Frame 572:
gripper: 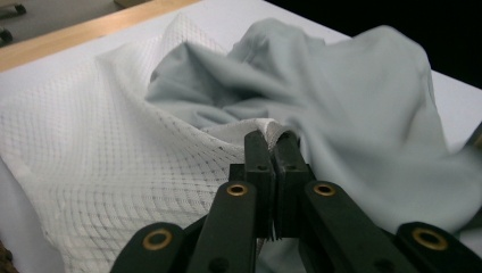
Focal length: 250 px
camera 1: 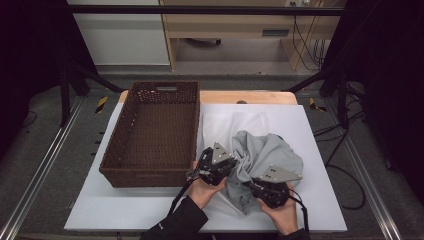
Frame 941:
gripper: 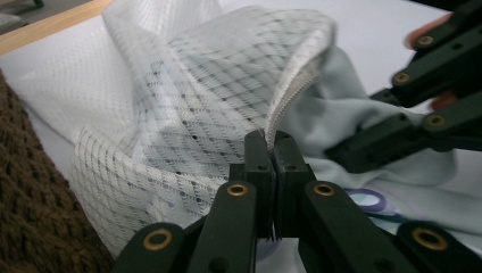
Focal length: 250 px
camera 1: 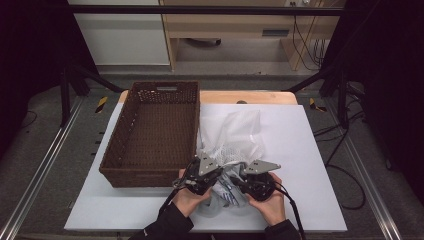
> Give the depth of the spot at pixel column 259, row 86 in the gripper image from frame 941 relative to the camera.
133 mm
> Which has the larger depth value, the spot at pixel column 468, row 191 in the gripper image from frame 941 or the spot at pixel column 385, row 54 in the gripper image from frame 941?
The spot at pixel column 385, row 54 in the gripper image from frame 941
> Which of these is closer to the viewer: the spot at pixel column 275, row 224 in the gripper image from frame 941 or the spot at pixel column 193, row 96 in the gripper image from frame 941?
The spot at pixel column 275, row 224 in the gripper image from frame 941
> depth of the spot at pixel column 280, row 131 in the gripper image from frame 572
104 mm
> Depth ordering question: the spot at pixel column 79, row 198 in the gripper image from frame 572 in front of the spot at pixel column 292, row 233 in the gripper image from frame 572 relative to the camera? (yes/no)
No
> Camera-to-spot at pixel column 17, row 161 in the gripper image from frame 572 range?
211 mm
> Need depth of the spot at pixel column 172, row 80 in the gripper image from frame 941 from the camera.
150 mm
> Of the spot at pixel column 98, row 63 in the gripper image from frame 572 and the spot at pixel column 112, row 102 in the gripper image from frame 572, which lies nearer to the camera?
The spot at pixel column 112, row 102 in the gripper image from frame 572
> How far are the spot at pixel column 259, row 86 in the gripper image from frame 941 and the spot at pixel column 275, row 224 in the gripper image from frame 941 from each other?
76 mm
